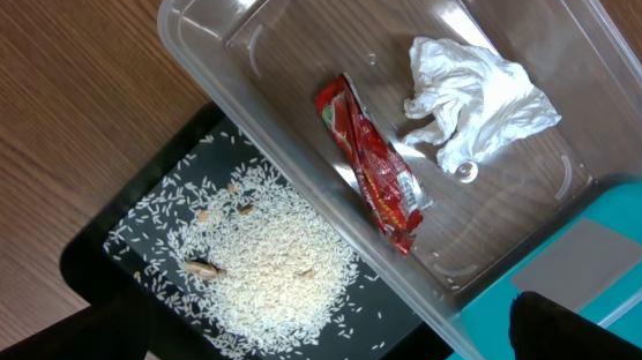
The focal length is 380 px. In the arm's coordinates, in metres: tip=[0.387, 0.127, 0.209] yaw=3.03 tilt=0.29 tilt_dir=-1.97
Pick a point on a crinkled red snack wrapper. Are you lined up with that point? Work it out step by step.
Crinkled red snack wrapper: pixel (393, 194)
Going straight down, the gripper lands at: (315, 193)
Gap right in the image ~ 0.062 m
Gap up in the image ~ -0.017 m
Image right, in the arm's axes = (cos(yaw), sin(yaw)) = (cos(3.03), sin(3.03)) = (-0.994, 0.111)
Image up, in the arm's axes = (-sin(yaw), cos(yaw)) = (-0.111, -0.994)
Move = gap right * image right + gap up * image up = 0.062 * (-0.994, 0.111) + (-0.017) * (-0.111, -0.994) = (-0.060, 0.024) m
Target = tip + move = (0.387, 0.127) + (-0.060, 0.024) = (0.327, 0.151) m
Length of the move = sqrt((-0.060)**2 + 0.024**2) = 0.065 m
Lined up (within 0.02 m)? 0.065 >= 0.02, so no
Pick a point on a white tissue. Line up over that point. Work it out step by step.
White tissue: pixel (483, 98)
Going straight down, the gripper lands at: (315, 193)
Gap right in the image ~ 0.111 m
Gap up in the image ~ 0.056 m
Image right, in the arm's axes = (cos(yaw), sin(yaw)) = (cos(3.03), sin(3.03)) = (-0.994, 0.111)
Image up, in the arm's axes = (-sin(yaw), cos(yaw)) = (-0.111, -0.994)
Move = gap right * image right + gap up * image up = 0.111 * (-0.994, 0.111) + 0.056 * (-0.111, -0.994) = (-0.117, -0.043) m
Target = tip + move = (0.387, 0.127) + (-0.117, -0.043) = (0.270, 0.084) m
Length of the move = sqrt((-0.117)**2 + (-0.043)**2) = 0.125 m
Lined up already (within 0.02 m)? 0.125 >= 0.02, so no
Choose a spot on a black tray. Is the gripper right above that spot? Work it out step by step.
Black tray: pixel (97, 271)
Going straight down, the gripper lands at: (315, 193)
Gap right in the image ~ -0.171 m
Gap up in the image ~ -0.082 m
Image right, in the arm's axes = (cos(yaw), sin(yaw)) = (cos(3.03), sin(3.03)) = (-0.994, 0.111)
Image up, in the arm's axes = (-sin(yaw), cos(yaw)) = (-0.111, -0.994)
Move = gap right * image right + gap up * image up = -0.171 * (-0.994, 0.111) + (-0.082) * (-0.111, -0.994) = (0.179, 0.063) m
Target = tip + move = (0.387, 0.127) + (0.179, 0.063) = (0.566, 0.190) m
Length of the move = sqrt(0.179**2 + 0.063**2) = 0.190 m
Lined up (within 0.02 m)? 0.190 >= 0.02, so no
